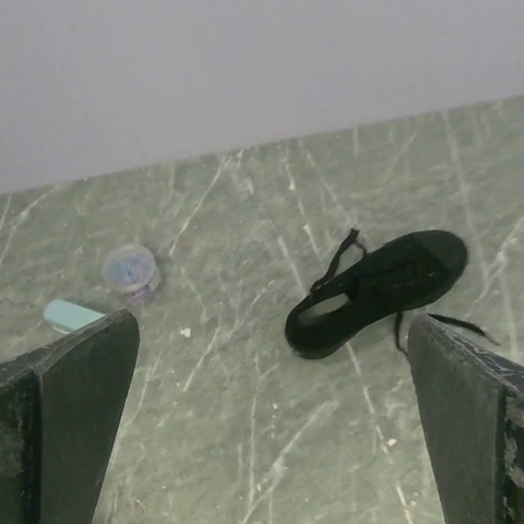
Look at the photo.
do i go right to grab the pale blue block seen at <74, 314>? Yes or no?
no

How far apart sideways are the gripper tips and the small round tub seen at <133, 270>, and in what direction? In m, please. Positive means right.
-0.176

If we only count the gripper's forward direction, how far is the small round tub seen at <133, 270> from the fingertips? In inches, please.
10.0

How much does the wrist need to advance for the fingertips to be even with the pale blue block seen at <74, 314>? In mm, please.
201

